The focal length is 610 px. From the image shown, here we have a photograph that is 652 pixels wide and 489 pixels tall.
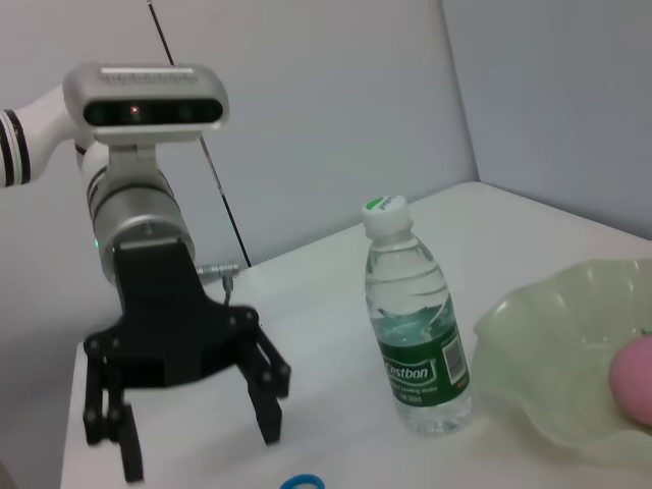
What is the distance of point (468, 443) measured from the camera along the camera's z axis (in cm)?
44.0

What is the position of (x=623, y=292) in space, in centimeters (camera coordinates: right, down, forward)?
(22.8, 3.7, 48.7)

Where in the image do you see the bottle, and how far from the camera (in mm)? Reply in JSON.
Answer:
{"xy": [418, 326], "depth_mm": 420}

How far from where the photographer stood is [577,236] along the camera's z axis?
67.1 centimetres

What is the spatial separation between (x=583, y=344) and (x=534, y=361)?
0.147ft

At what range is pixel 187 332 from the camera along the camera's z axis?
0.348 m

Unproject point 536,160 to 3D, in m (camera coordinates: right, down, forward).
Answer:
(0.250, -0.106, 0.763)

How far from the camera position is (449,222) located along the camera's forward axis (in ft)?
2.634

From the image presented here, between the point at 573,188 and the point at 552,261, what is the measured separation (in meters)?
0.126

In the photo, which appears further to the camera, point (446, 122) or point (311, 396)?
point (446, 122)

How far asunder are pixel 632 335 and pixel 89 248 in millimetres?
616

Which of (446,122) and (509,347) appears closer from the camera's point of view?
(509,347)

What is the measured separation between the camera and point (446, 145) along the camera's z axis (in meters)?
0.895

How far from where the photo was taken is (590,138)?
66.0cm

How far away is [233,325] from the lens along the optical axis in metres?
0.356

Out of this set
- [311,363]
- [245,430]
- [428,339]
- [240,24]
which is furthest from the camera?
[240,24]

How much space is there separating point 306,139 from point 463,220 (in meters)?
0.236

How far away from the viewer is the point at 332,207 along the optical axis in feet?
2.881

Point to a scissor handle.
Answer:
(304, 481)
